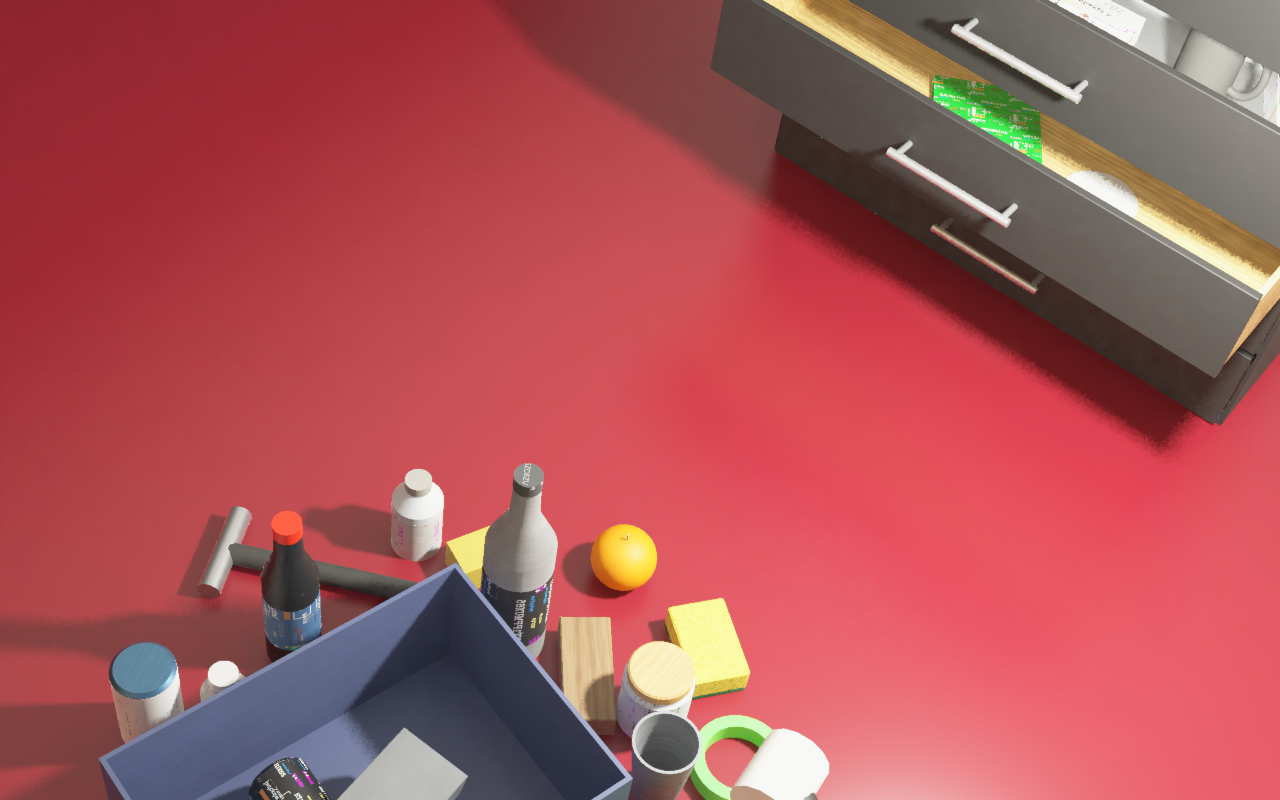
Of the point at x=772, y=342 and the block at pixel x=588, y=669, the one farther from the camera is the point at x=772, y=342.
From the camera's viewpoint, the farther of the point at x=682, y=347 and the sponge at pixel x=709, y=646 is the point at x=682, y=347.
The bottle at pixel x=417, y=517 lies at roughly 1.95 meters from the camera.
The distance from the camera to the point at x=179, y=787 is 1.75 meters.
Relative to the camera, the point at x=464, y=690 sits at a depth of 1.91 meters.
